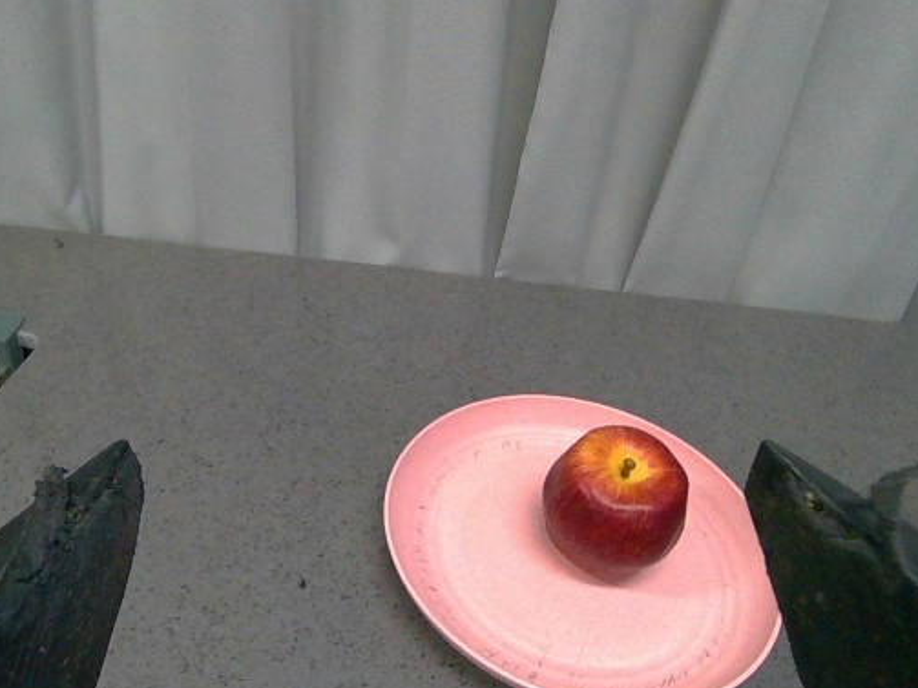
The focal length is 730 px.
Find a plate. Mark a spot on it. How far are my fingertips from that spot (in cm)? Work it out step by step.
Where the fingertips would meet: at (443, 464), depth ≈ 10.2 cm
Plate: at (665, 641), depth ≈ 39.0 cm
Forward = object depth − fingertip depth = 39.0 − 10.2 = 28.8 cm
Right of the fingertips ≈ 14.9 cm
Down from the fingertips ≈ 14.8 cm
Distance = √(forward² + right² + down²) = √(28.8² + 14.9² + 14.8²) = 35.6 cm
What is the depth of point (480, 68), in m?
0.612
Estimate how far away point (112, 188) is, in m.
0.731
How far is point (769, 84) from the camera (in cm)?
58.6
